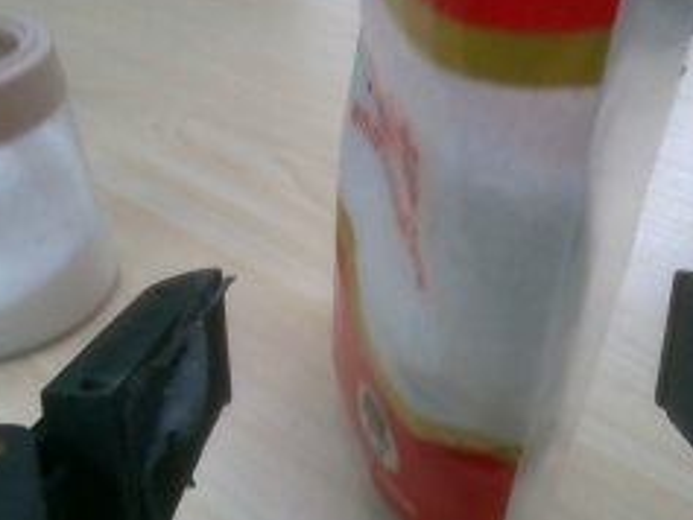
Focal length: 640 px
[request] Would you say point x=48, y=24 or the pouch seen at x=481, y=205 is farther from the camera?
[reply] point x=48, y=24
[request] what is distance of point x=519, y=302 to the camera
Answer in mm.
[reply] roughly 94 mm
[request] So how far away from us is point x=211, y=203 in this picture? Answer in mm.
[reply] roughly 295 mm
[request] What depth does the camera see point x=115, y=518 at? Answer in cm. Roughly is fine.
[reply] roughly 7 cm
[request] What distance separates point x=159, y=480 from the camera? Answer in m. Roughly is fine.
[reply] roughly 0.07 m
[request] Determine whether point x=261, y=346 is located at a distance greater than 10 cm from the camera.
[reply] yes
